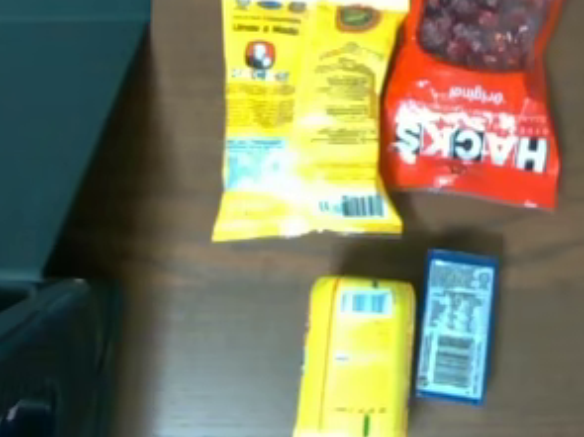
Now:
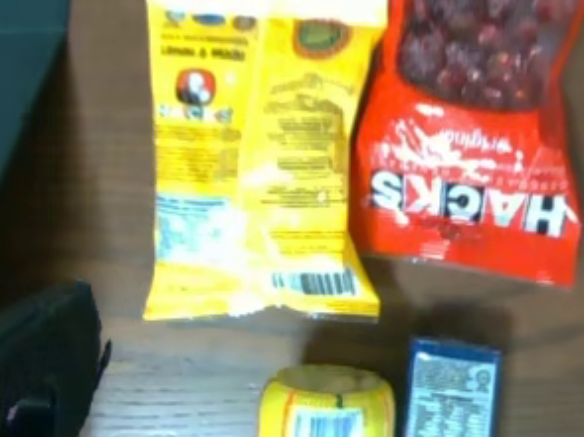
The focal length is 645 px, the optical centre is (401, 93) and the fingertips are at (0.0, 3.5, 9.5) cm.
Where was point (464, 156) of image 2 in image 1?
[468, 107]
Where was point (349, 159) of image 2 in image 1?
[379, 112]
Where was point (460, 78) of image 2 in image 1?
[465, 48]
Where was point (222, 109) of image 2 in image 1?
[280, 72]
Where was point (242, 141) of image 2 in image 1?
[297, 94]
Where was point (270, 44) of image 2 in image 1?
[318, 22]
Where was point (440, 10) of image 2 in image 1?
out of view
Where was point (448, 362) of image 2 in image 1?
[457, 267]
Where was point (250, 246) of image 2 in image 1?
[302, 175]
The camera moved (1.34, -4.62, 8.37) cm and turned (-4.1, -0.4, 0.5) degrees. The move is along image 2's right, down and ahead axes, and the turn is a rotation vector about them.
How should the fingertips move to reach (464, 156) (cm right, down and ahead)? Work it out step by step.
In image 1: (468, 107)
Lens distortion: small
Corrected for the turn = (468, 107) rotated by (4.1, 0.4, -0.5) degrees = (473, 60)
Disparity in y = 60 - 156 = -96 px
Pixels from centre = 60 - 93 = -33 px
Depth = (focal length * move down - pixels from centre * move ahead) / disparity = (645 * (-4.62) - (-33) * 8.37) / (-96) = (-2979.9 - (-276.21)) / (-96) = -2703.69 / (-96) = 28.2 cm
Right of the camera = (x - centre x) * depth / focal length = (464 - 401) * 28.2 / 645 = 2.8 cm
Down from the camera = (y - centre y) * depth / focal length = (156 - 93) * 28.2 / 645 = 2.8 cm
From the fingertips = (right, down, depth) - fingertips = (2.8, 2.8, 28.2) - (0.0, 3.5, 9.5) = (2.8, -0.7, 18.7) cm
Would the fingertips close on that exact spot? no
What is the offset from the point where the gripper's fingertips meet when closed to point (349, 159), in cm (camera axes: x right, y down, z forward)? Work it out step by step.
In image 1: (379, 112)
Lens distortion: small
Corrected for the turn = (379, 112) rotated by (4.1, 0.4, -0.5) degrees = (383, 66)
Disparity in y = 66 - 159 = -93 px
Pixels from centre = 66 - 93 = -27 px
Depth = (focal length * move down - pixels from centre * move ahead) / disparity = (645 * (-4.62) - (-27) * 8.37) / (-93) = (-2979.9 - (-225.99)) / (-93) = -2753.91 / (-93) = 29.6 cm
Right of the camera = (x - centre x) * depth / focal length = (349 - 401) * 29.6 / 645 = -2.4 cm
Down from the camera = (y - centre y) * depth / focal length = (159 - 93) * 29.6 / 645 = 3.0 cm
From the fingertips = (right, down, depth) - fingertips = (-2.4, 3.0, 29.6) - (0.0, 3.5, 9.5) = (-2.4, -0.5, 20.1) cm
Would the fingertips close on that exact spot? no
